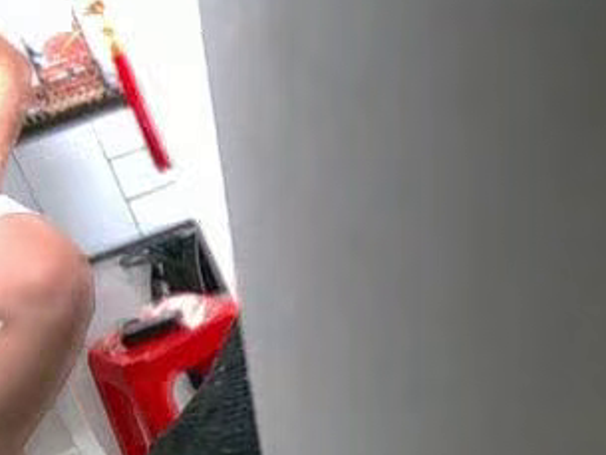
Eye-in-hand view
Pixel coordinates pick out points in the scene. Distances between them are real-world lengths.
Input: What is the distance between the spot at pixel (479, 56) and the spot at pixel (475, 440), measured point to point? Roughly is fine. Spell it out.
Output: one inch
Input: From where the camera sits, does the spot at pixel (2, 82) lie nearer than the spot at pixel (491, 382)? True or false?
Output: false
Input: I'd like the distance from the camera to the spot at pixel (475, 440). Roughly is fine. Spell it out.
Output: two inches
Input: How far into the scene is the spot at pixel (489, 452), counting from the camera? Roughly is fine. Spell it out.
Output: two inches
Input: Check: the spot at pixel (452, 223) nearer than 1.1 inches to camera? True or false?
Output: false
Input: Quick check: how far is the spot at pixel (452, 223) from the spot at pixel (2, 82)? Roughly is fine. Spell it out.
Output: fifty-four inches
